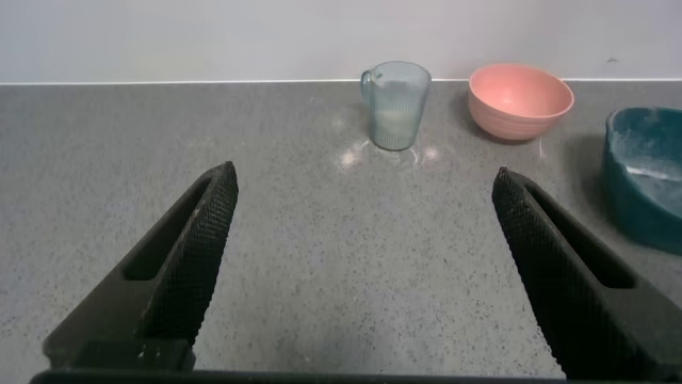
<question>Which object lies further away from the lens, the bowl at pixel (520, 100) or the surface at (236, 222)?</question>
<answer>The bowl at pixel (520, 100).</answer>
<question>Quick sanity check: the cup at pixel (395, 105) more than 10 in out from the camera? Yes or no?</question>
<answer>Yes.</answer>
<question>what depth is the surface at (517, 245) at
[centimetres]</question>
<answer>Approx. 10.5 cm.</answer>
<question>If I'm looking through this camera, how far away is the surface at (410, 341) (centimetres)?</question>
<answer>Approx. 33.9 cm.</answer>
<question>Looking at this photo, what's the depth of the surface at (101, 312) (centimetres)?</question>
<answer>Approx. 6.6 cm.</answer>
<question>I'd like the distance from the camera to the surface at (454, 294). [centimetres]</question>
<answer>Approx. 37.1 cm.</answer>
